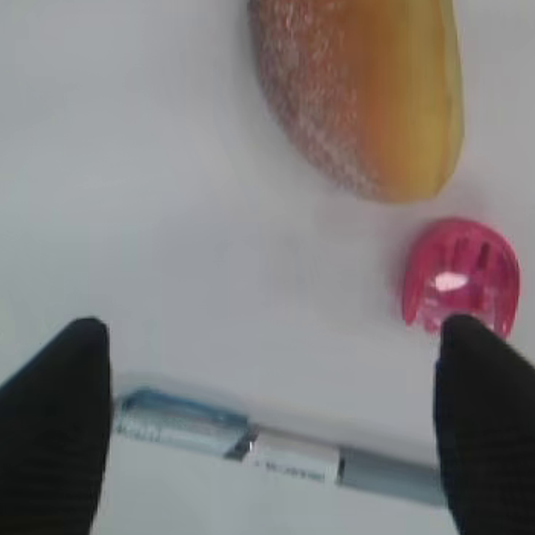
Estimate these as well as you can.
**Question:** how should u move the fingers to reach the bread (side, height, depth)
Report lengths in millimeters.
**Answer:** Right 23 mm, up 37 mm and forward 109 mm.

